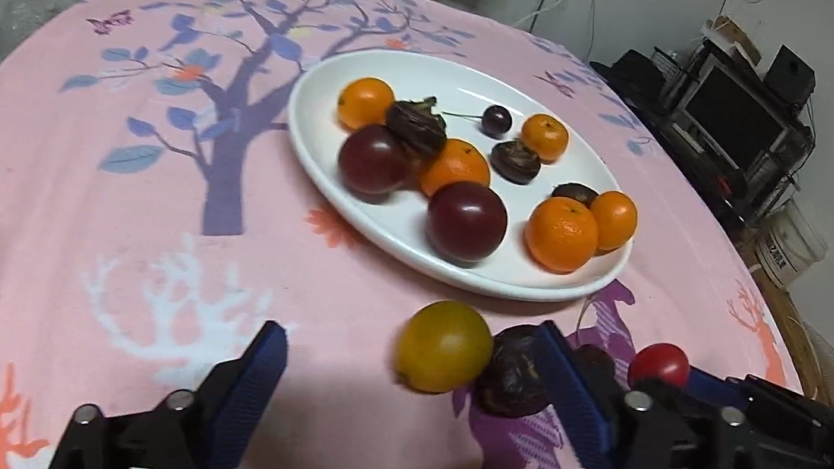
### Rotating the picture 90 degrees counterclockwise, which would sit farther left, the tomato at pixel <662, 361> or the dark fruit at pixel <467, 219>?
The dark fruit

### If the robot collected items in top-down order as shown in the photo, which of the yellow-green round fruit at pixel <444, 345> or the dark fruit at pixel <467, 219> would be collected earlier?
The dark fruit

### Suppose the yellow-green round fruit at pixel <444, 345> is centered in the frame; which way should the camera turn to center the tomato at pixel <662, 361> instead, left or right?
Right

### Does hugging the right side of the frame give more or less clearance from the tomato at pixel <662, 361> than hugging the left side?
Less

